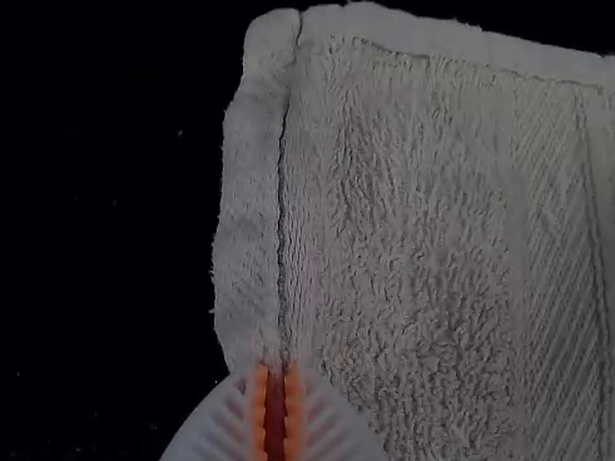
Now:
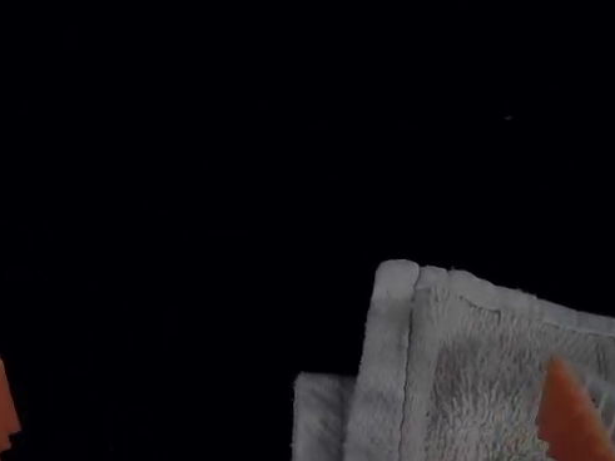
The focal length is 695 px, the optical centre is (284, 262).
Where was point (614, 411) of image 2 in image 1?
on the gripper
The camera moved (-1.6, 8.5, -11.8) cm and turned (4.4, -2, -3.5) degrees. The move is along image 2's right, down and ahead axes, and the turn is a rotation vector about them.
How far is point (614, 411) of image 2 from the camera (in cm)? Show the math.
In image 1: it moves with the camera, so can't triangulate
Estimated depth ≈ 9.0 cm
